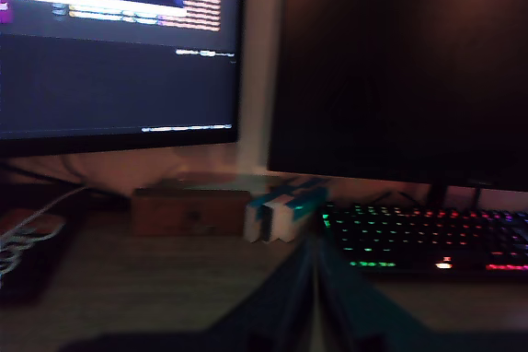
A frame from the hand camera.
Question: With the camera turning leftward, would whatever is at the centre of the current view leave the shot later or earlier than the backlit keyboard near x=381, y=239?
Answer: later

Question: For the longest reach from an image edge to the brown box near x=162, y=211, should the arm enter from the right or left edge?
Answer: right

